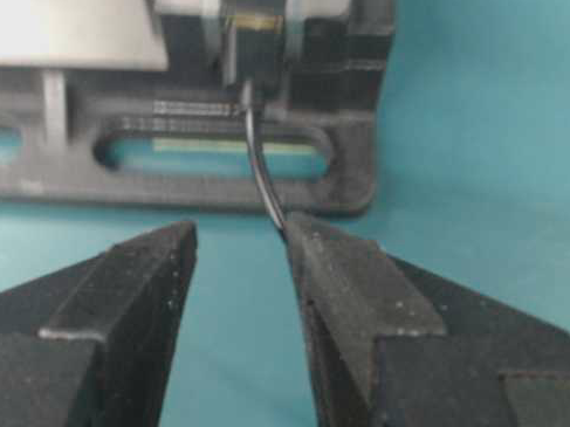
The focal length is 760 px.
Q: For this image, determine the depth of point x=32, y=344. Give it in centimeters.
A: Looks like 8.5 centimeters.
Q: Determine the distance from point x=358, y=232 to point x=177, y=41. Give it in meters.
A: Estimated: 0.078 meters.
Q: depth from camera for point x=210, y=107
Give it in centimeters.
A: Roughly 24.0 centimeters.
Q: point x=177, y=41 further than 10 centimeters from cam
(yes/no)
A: Yes.
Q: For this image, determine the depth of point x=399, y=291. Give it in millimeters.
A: The depth is 104 millimeters.
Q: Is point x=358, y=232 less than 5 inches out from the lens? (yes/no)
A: No.
